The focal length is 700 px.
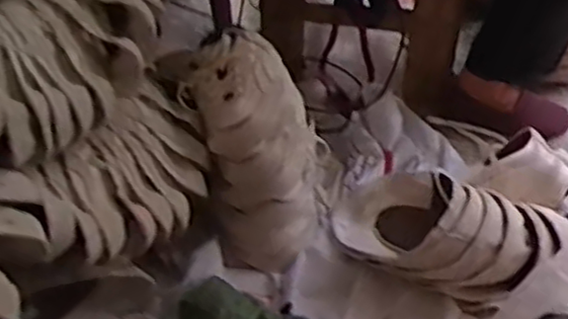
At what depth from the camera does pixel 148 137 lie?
0.935m

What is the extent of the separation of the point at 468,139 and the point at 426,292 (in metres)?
0.346

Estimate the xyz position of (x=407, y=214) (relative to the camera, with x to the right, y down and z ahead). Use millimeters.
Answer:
(184, 82, 1029)

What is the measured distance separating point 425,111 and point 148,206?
2.075 feet

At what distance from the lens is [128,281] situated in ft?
2.923

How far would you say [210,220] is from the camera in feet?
3.516

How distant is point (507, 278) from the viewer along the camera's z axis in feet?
3.040

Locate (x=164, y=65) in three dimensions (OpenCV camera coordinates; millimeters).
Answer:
(-161, -128, 969)

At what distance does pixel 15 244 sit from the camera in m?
0.690

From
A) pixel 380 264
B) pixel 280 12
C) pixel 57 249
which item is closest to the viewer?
pixel 57 249

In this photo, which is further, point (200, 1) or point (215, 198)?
point (200, 1)

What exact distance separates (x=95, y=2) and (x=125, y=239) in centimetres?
28.8

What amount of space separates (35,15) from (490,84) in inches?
28.96

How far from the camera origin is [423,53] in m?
1.222

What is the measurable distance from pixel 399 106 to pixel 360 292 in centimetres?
34.4

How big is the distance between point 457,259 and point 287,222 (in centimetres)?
25.9

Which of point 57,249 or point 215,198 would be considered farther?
point 215,198

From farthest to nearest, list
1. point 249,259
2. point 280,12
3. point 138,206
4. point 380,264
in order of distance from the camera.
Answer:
point 280,12, point 249,259, point 380,264, point 138,206

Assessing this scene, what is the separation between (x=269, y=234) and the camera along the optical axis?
1.039 meters

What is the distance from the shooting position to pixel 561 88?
130.4 cm

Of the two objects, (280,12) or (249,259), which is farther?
(280,12)

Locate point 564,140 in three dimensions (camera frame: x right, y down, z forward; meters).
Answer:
(0.495, -0.034, 1.198)

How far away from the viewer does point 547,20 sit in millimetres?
1150
